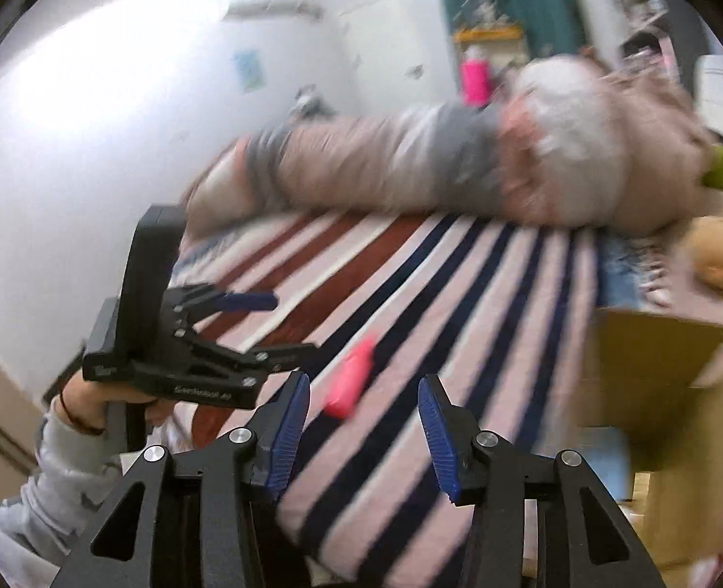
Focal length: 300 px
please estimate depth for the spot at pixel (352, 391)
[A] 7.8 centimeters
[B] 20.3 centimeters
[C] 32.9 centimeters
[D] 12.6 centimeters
C
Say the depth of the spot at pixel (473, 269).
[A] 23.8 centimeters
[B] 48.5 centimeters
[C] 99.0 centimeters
B
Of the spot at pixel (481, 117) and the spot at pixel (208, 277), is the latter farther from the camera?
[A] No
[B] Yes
B
